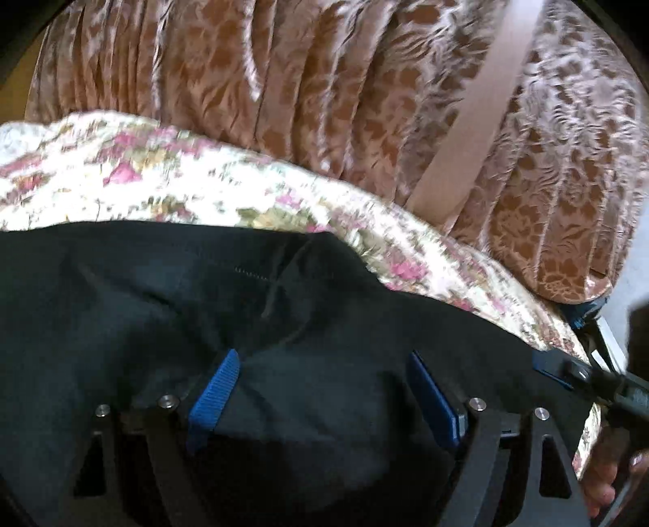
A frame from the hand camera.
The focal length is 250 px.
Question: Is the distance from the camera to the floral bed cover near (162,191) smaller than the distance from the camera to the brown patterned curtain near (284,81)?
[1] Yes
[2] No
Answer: 1

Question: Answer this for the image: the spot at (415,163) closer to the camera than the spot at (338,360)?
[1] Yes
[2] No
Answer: 2

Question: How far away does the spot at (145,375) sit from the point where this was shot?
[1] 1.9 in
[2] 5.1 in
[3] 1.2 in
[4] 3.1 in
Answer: 4

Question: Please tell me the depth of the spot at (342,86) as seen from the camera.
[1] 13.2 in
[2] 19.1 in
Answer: 1

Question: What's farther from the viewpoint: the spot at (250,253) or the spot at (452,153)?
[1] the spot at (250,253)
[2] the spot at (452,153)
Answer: 2

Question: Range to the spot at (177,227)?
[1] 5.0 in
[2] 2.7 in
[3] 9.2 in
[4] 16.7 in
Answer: 1

